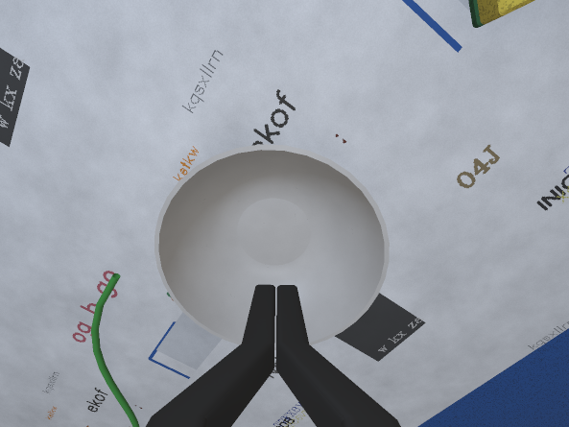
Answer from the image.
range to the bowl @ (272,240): 0.216 m
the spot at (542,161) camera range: 0.195 m
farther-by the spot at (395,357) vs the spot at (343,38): 0.099 m
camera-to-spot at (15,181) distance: 0.205 m
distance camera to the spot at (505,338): 0.256 m
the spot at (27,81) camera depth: 0.178 m
